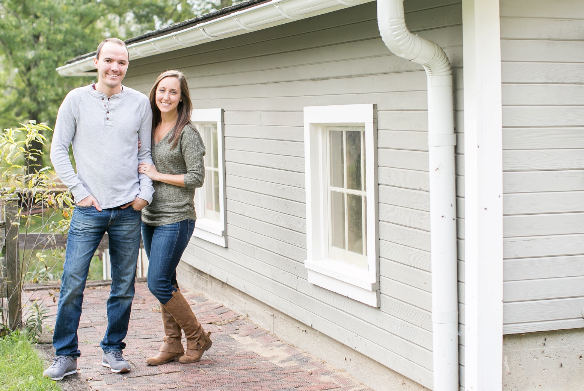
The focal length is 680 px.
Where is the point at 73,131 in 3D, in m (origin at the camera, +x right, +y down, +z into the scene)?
(-1.39, -0.41, 4.34)

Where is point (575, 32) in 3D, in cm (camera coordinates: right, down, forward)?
(154, -88, 364)

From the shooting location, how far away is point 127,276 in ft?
15.2

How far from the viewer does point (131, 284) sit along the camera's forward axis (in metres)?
4.66

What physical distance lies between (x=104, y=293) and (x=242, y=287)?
2160 mm

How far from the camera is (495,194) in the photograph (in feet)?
11.5

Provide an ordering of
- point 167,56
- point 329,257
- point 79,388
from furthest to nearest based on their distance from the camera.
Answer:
point 167,56 → point 329,257 → point 79,388

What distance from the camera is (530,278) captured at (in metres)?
3.62

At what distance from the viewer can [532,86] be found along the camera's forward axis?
11.7 feet

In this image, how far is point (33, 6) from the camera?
67.4ft

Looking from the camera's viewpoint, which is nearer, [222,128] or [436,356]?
[436,356]

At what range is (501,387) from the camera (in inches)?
143

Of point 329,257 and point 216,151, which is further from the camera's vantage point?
point 216,151

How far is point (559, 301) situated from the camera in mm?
3683

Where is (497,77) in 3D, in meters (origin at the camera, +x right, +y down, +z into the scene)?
(1.06, -0.61, 3.46)

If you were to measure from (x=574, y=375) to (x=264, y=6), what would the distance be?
2910mm

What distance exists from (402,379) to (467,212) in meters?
1.29

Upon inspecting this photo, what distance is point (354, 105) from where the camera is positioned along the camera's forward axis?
4.50 meters

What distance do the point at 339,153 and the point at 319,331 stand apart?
1.37 m

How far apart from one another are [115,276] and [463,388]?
2.40 meters

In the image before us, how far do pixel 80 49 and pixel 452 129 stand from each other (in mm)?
19500

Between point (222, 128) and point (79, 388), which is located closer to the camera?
point (79, 388)

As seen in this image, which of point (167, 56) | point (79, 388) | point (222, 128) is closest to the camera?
point (79, 388)
